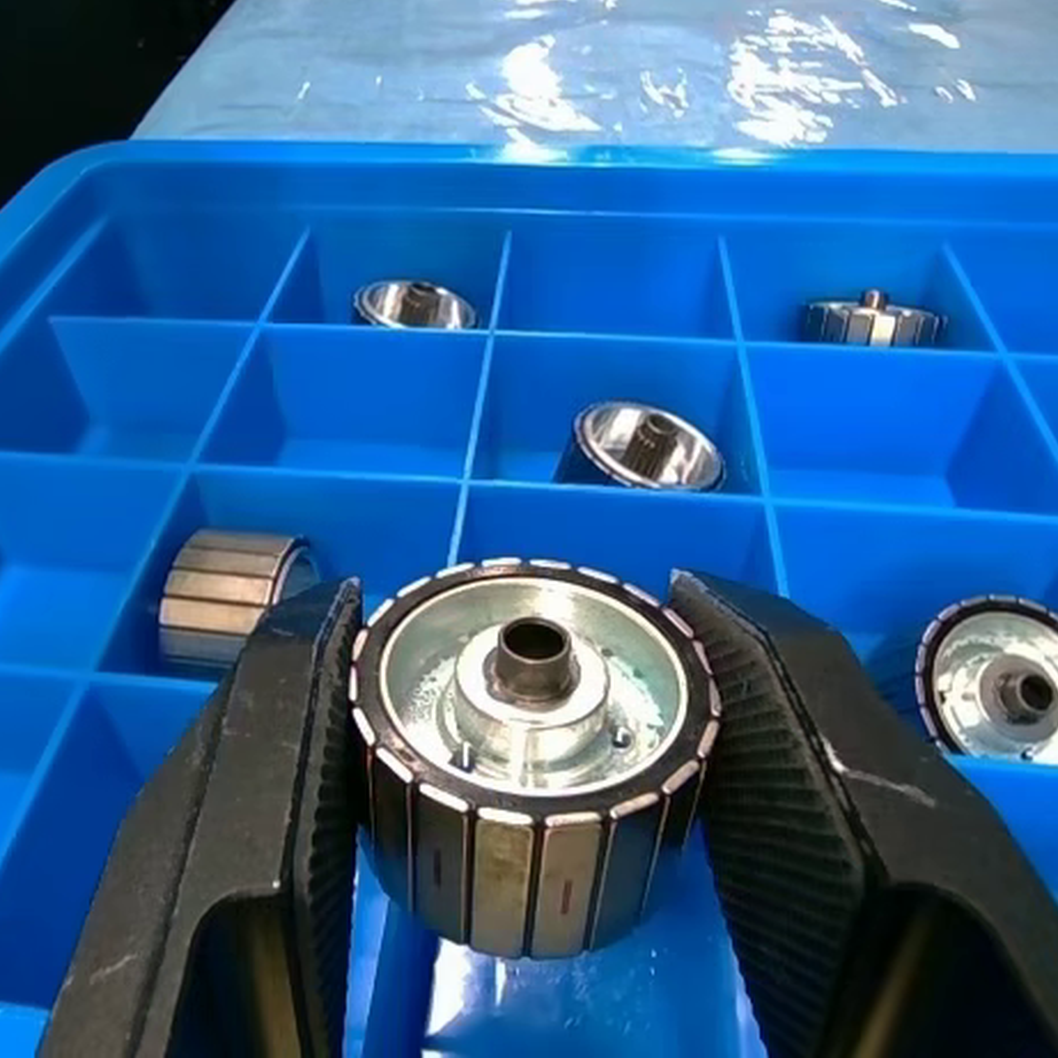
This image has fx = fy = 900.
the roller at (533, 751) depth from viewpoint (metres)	0.074
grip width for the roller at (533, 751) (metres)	0.028
